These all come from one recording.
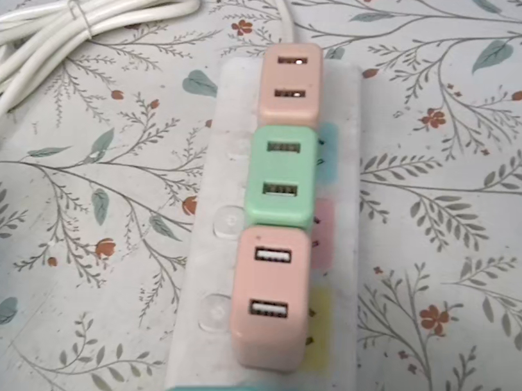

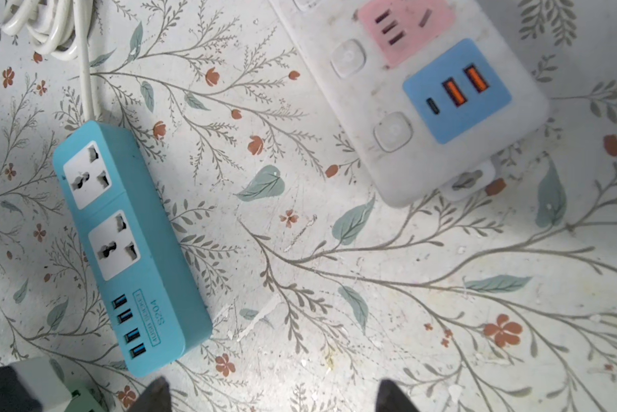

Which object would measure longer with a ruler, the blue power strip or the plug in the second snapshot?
the blue power strip
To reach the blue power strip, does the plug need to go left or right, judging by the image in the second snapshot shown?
left
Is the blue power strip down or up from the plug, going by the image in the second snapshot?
down
